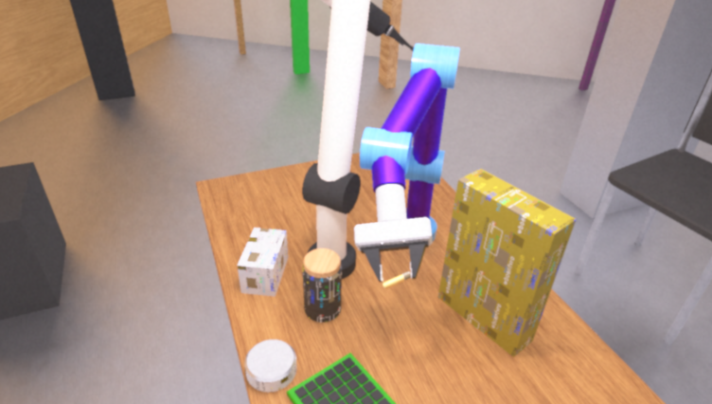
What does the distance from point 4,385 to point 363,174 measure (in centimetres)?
126.5

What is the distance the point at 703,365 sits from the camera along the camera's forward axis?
1.633m

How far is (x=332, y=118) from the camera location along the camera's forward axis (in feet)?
2.832

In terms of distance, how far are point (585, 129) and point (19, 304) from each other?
7.664 feet

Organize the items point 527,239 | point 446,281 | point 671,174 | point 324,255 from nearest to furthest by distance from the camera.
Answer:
1. point 527,239
2. point 324,255
3. point 446,281
4. point 671,174

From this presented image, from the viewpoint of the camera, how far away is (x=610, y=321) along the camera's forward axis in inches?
69.85

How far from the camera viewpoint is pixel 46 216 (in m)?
1.828

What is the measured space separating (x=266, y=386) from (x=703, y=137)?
1.788m

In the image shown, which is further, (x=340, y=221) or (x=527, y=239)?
(x=340, y=221)

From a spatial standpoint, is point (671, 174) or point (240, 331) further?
point (671, 174)

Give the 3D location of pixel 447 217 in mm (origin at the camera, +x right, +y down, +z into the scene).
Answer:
(224, 38, 1216)

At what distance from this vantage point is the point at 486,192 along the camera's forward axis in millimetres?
802

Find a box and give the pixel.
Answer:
(263, 262)

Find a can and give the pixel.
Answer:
(271, 365)

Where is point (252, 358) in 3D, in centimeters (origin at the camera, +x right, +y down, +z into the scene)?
(-17.3, 26.0, 82.6)

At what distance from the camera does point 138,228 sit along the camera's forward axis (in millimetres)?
2128

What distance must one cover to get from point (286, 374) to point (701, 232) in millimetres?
1349

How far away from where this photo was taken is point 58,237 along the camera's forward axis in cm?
192.4

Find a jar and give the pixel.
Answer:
[322,284]

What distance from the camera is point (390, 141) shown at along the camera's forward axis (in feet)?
2.637
